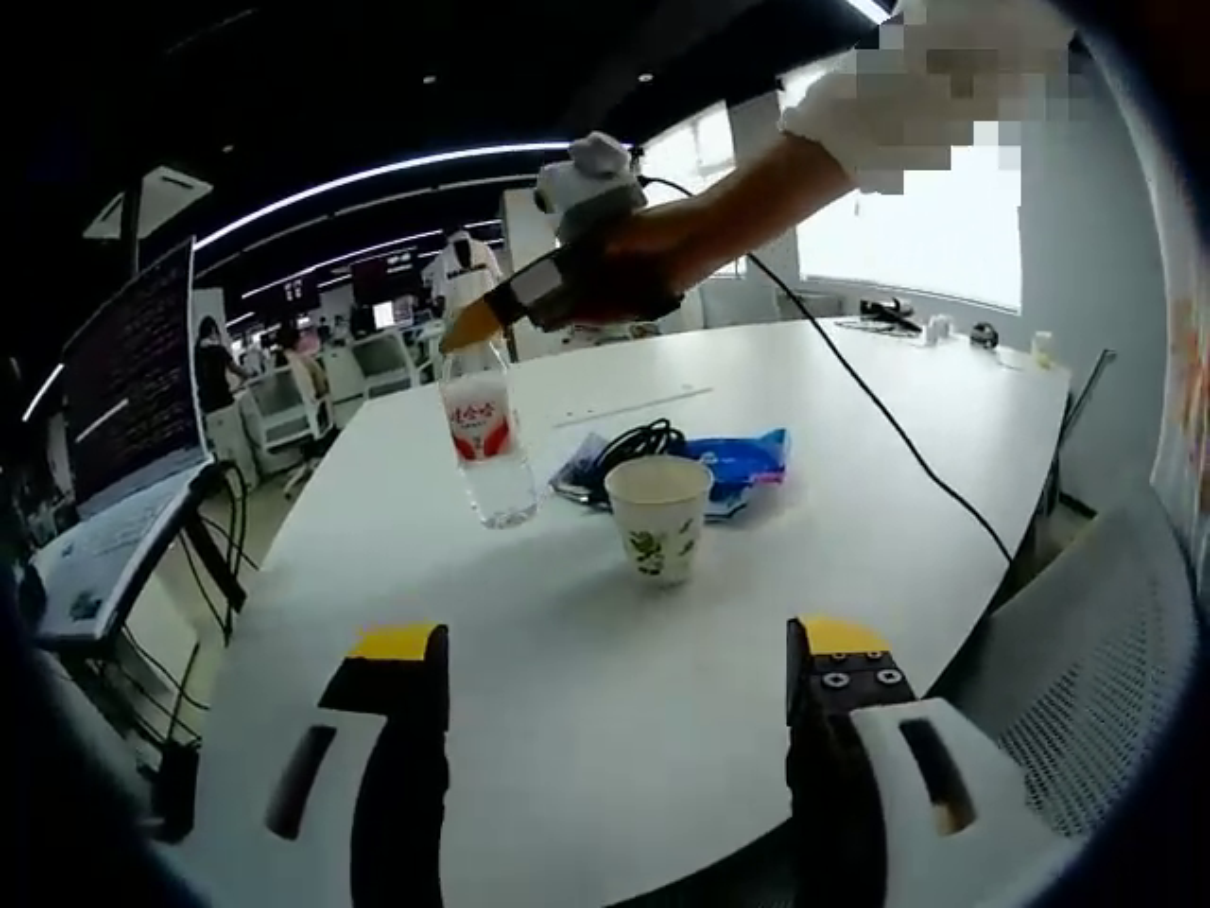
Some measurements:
### Am I right that the paper cup at pixel (645, 515) is wider than 3.8 inches?
[1] Yes [2] No
2

### How long is the paper cup at pixel (645, 515), as best you can tell?
[1] 1.8 inches [2] 3.5 inches
2

### Compute the depth of the thin white strip at pixel (526, 146) in camera coordinates.
[1] 280.6 inches [2] 134.0 inches
2

